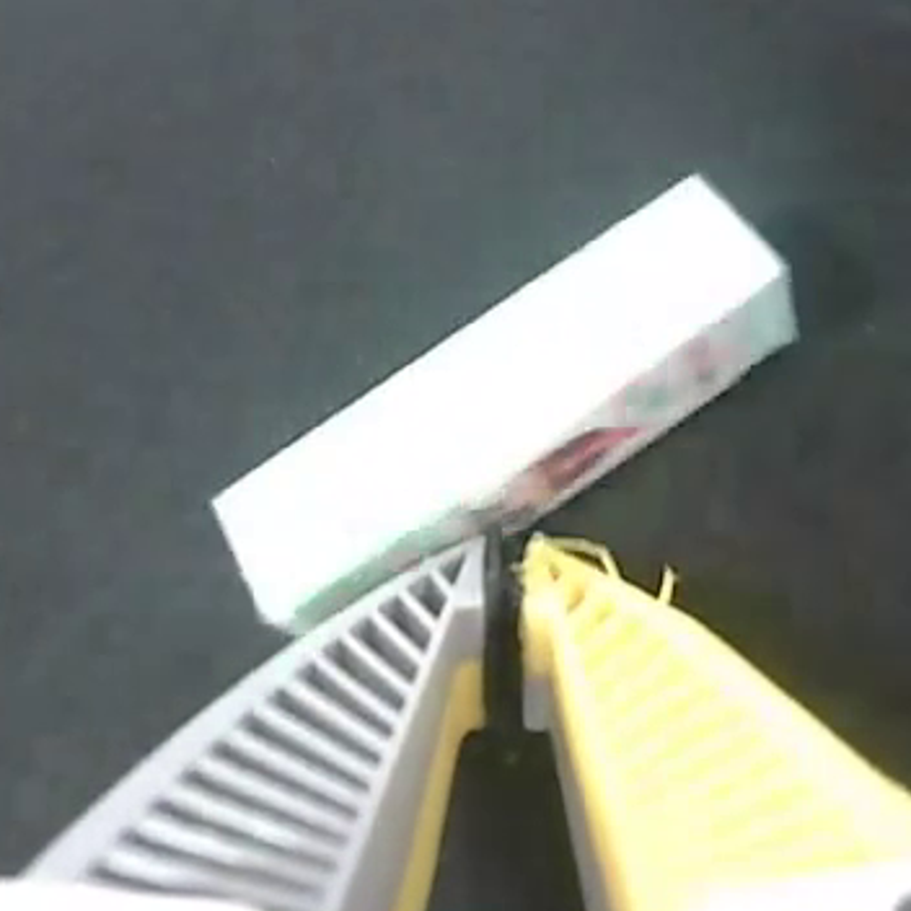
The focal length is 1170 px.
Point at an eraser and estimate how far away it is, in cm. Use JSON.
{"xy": [612, 348], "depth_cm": 13.0}
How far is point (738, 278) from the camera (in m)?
0.129
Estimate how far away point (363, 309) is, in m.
0.159
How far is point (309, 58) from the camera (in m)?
0.180
